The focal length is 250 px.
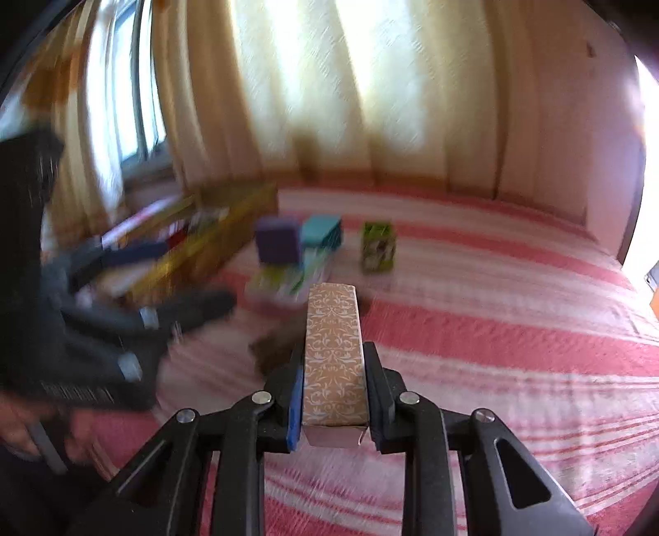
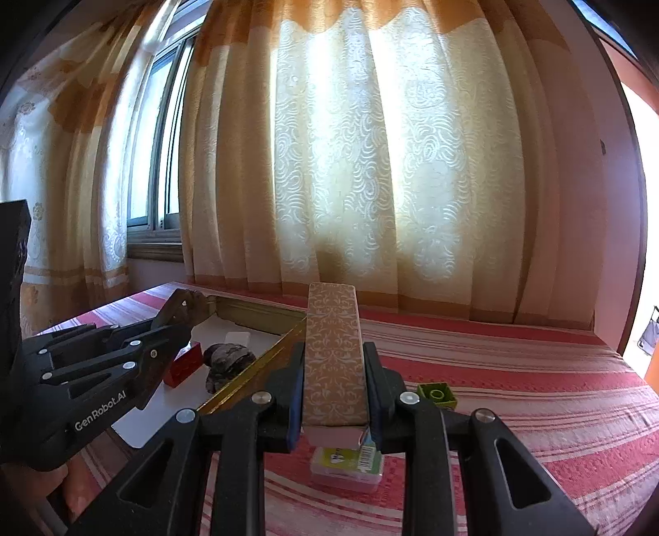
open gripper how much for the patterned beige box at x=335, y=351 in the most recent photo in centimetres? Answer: 2.4 cm
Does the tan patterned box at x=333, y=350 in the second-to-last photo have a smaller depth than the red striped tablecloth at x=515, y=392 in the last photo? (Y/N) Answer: Y
